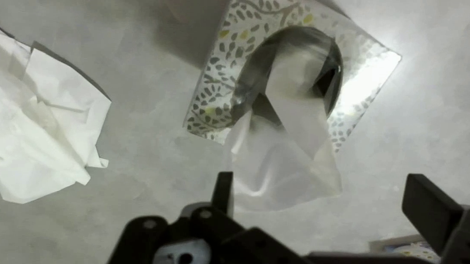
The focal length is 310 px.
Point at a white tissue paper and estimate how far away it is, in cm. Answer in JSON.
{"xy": [282, 164], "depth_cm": 18.4}
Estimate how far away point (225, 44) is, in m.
0.20
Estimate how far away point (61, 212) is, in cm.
46.3
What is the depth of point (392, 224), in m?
0.44
